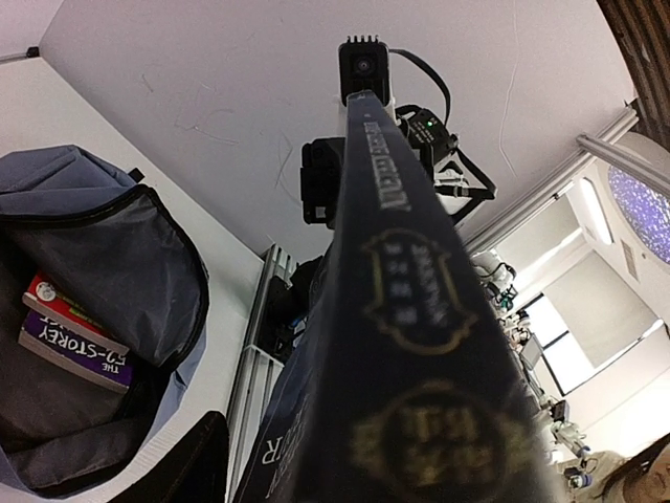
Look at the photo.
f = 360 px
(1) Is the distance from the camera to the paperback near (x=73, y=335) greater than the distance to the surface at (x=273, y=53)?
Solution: No.
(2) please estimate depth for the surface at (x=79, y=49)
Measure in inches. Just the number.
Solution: 22.0
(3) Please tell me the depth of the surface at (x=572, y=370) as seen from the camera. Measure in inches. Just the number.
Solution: 159.9
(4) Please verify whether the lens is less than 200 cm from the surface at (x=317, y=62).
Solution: Yes.
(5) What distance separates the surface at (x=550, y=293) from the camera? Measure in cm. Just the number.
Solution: 512.5
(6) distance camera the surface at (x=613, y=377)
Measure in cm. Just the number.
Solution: 346.0
